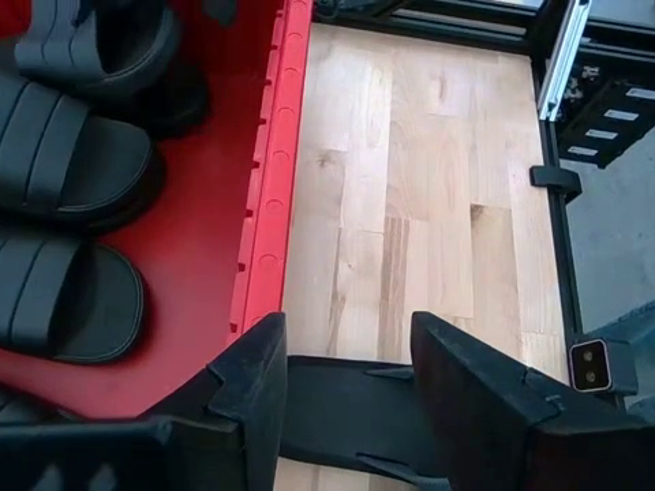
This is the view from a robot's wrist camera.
- Which of these two is further from the camera: the spot at x=23, y=405, the spot at x=169, y=293?
- the spot at x=169, y=293
- Which of these two is further from the camera: the spot at x=341, y=258, the spot at x=646, y=153?
- the spot at x=646, y=153
- Which of these two is further from the camera: the spot at x=377, y=96, the spot at x=598, y=79?
- the spot at x=598, y=79
- Estimate the distance from the camera to the spot at x=464, y=326.
- 44.1 centimeters
- Give the 3D distance separating the spot at x=341, y=258 and the spot at x=464, y=326.
- 13.9 centimeters
